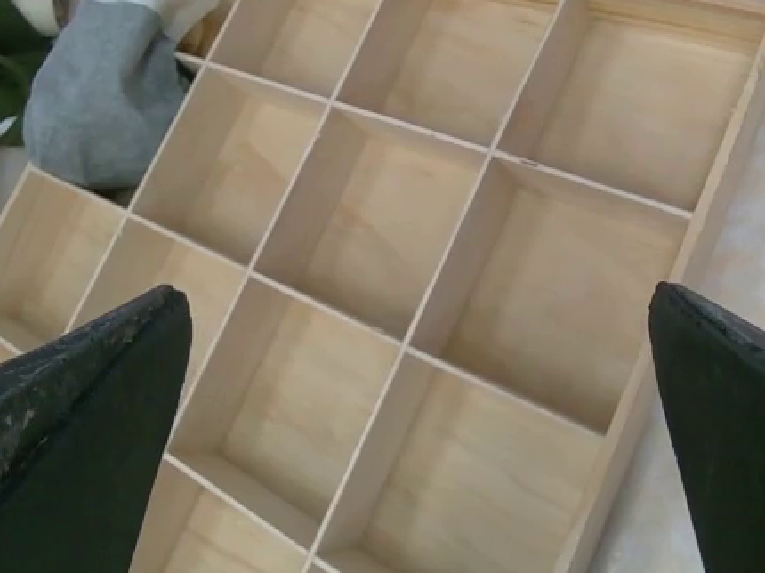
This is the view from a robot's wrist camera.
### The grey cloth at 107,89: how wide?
About 89 mm across.

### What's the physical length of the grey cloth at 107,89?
Looks like 126 mm.

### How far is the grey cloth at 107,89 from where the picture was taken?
Somewhere near 483 mm.

